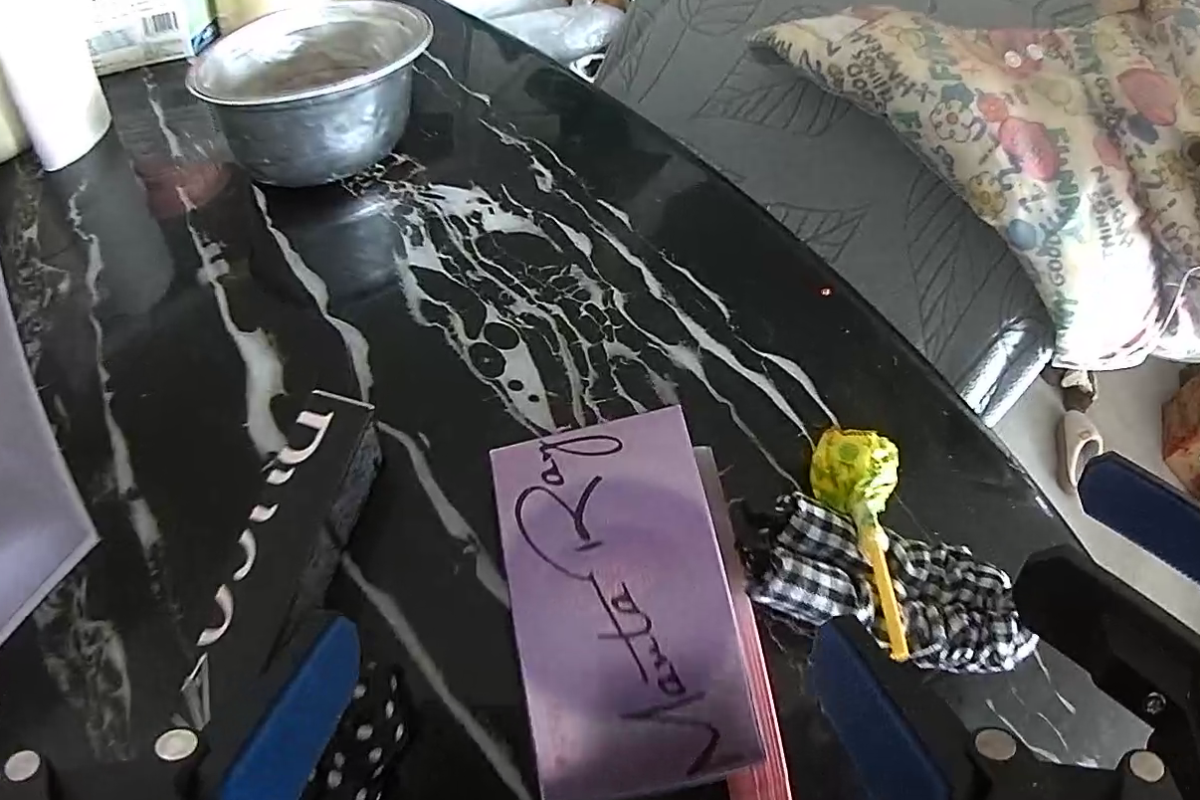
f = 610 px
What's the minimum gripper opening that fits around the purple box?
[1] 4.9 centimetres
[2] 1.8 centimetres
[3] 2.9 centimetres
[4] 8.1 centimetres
1
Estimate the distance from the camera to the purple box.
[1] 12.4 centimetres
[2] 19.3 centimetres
1
